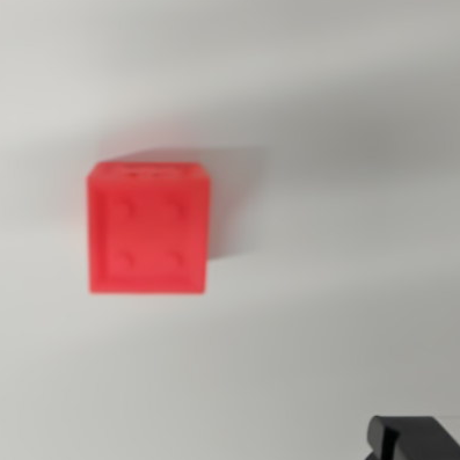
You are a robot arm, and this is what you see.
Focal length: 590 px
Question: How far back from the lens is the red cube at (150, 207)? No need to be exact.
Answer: 0.26 metres

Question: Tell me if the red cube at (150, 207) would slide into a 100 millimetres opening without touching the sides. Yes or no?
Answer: Yes

